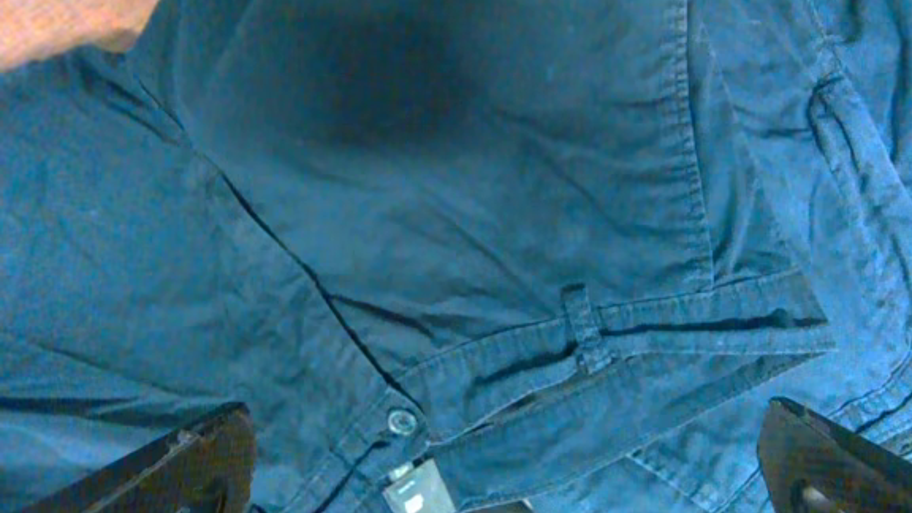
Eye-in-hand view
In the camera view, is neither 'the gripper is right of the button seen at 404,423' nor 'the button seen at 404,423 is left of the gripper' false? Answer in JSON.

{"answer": "yes"}

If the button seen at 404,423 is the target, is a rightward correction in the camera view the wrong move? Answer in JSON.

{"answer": "yes"}

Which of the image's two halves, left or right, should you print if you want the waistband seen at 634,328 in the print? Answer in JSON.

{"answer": "right"}

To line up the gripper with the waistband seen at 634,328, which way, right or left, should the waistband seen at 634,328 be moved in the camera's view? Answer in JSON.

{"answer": "left"}

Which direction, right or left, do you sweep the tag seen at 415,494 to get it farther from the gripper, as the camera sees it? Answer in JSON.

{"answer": "left"}

